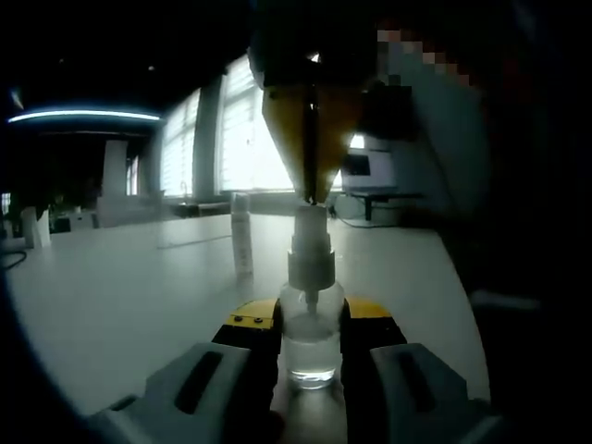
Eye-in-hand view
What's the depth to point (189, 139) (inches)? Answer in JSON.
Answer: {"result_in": 104.1}
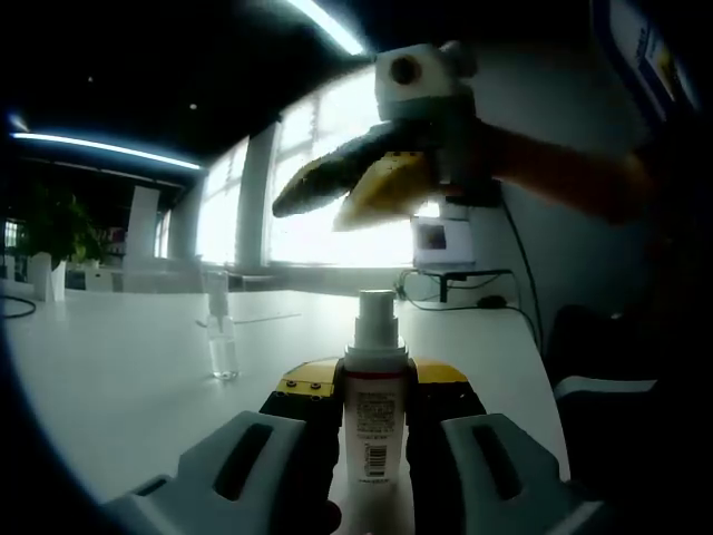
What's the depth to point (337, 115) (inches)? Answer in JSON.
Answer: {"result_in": 73.9}
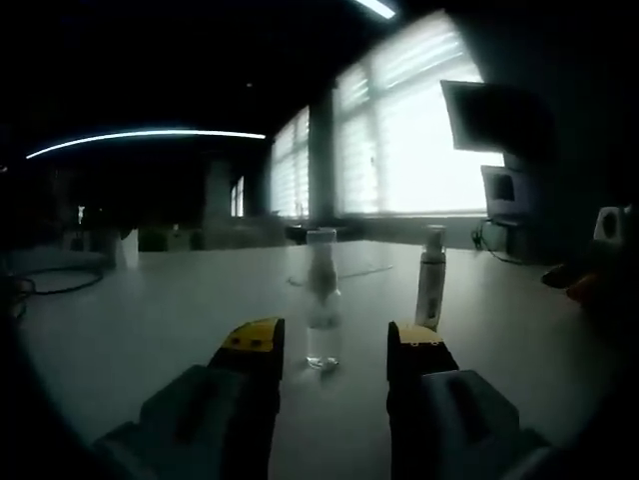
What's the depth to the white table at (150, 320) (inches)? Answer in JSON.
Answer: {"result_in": 8.1}
